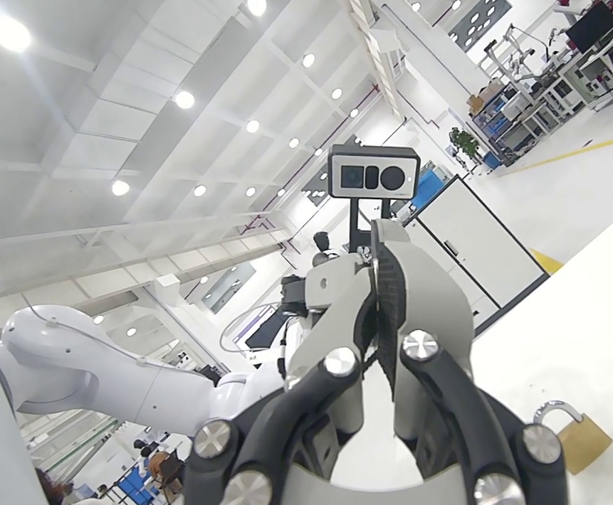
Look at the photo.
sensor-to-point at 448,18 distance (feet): 19.5
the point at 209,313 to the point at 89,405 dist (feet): 21.7
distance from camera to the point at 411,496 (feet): 0.2
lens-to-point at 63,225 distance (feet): 15.9
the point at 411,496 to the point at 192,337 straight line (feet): 22.0
